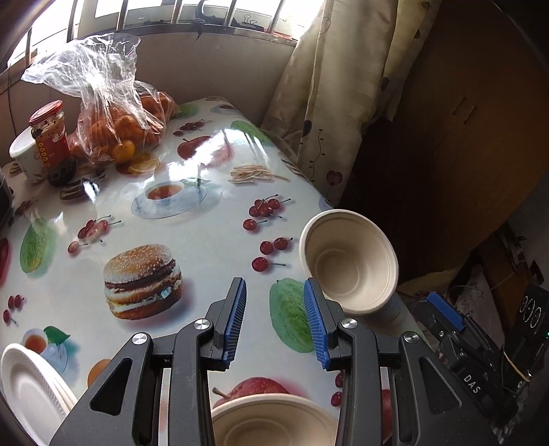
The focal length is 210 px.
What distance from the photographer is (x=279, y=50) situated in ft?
1.526

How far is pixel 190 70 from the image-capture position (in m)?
0.398

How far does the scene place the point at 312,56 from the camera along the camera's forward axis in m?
0.425

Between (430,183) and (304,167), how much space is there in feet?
1.876

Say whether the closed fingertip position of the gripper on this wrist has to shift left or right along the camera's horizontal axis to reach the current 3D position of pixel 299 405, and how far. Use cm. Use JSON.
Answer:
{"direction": "right", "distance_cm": 2.1}

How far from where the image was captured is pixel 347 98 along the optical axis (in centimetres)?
38.4

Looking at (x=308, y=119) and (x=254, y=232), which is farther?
(x=308, y=119)

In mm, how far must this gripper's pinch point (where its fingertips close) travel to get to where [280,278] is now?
116

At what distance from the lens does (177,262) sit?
218mm

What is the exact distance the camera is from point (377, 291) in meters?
0.223

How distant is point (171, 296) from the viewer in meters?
0.194

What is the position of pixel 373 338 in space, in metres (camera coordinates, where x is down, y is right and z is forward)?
(0.042, 0.039, 0.066)

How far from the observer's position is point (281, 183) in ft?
1.081

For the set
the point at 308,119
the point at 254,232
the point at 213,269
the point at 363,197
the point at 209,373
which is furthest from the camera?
the point at 363,197

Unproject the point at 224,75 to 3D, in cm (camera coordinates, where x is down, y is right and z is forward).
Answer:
(-43.2, -13.6, 46.1)

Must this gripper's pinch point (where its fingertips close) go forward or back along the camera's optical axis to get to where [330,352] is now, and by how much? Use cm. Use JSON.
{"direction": "back", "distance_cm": 6.3}

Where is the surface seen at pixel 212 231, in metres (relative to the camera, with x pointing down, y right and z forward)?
(0.002, -0.075, 0.255)

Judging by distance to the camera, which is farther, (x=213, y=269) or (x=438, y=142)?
(x=438, y=142)

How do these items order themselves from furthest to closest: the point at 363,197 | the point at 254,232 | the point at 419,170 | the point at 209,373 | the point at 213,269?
the point at 363,197
the point at 419,170
the point at 254,232
the point at 213,269
the point at 209,373

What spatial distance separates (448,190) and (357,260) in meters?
0.681

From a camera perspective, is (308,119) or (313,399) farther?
(308,119)

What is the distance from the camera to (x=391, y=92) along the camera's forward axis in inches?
23.86

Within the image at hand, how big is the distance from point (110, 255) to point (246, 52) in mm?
591

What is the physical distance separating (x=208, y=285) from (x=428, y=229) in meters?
0.877

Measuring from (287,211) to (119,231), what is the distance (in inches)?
9.13

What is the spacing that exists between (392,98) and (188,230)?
2.931 ft

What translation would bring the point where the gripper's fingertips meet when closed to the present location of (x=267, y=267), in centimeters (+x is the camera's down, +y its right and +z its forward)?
(1.0, -0.6, 11.7)
